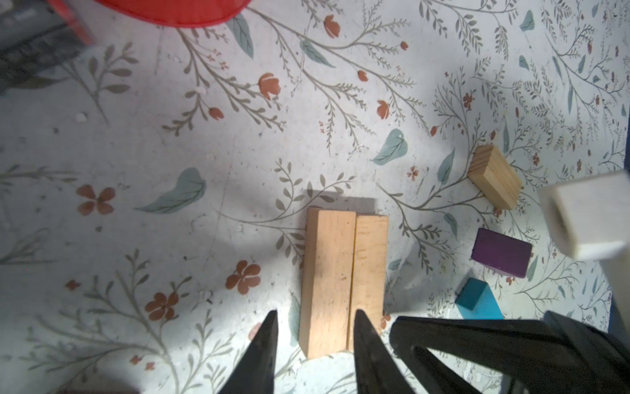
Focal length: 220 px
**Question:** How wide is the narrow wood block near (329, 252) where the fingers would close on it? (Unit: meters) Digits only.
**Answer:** 0.027

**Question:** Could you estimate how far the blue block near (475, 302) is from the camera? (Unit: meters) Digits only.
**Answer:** 0.186

